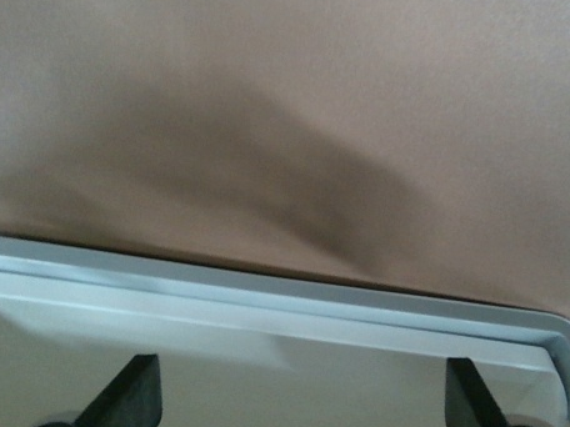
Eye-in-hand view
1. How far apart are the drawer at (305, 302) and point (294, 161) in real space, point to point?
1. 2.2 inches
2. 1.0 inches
1
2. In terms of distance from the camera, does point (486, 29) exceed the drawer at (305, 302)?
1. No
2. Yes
1
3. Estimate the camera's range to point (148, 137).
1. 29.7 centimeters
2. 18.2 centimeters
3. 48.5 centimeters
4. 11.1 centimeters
2
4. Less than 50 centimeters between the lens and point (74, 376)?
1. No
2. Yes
2
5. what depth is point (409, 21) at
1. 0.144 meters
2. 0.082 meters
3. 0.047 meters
1
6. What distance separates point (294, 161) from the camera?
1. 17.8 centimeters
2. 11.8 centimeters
1
